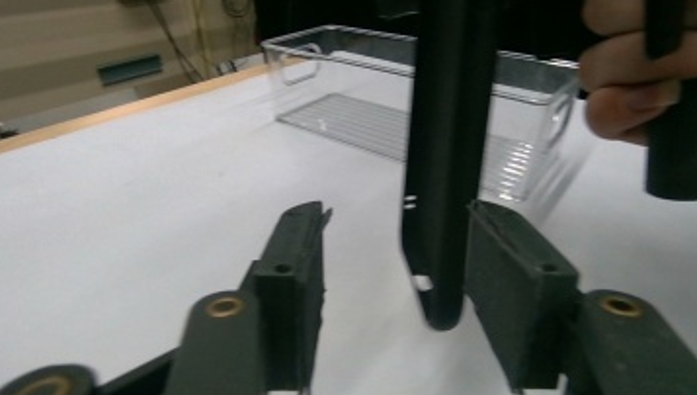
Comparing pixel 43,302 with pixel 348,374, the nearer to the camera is pixel 348,374.
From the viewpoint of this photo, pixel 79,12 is one hundred twenty-five centimetres away.
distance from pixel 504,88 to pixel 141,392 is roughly thirty-five centimetres
